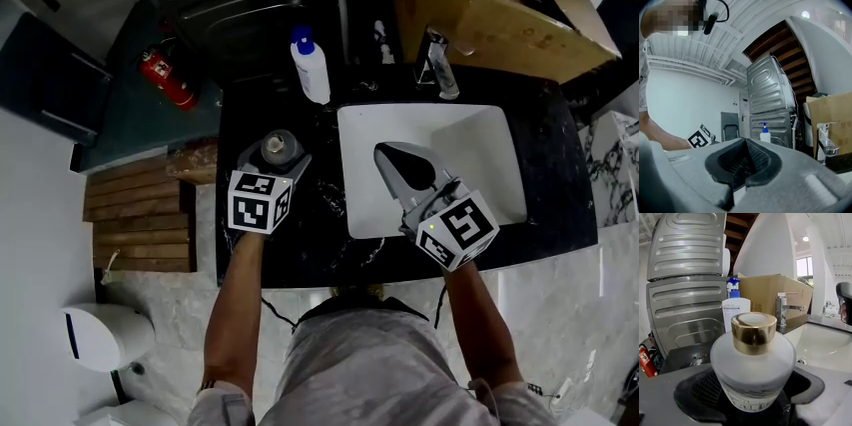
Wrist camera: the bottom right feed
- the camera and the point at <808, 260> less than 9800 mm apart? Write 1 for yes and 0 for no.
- 1
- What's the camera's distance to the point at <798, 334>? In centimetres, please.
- 41.4 cm
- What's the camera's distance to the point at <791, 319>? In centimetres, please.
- 52.9 cm
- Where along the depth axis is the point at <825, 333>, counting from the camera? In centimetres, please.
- 33.6 cm
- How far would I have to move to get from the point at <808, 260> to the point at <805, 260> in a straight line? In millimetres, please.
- 270 mm
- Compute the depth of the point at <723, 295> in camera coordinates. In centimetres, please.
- 52.0 cm
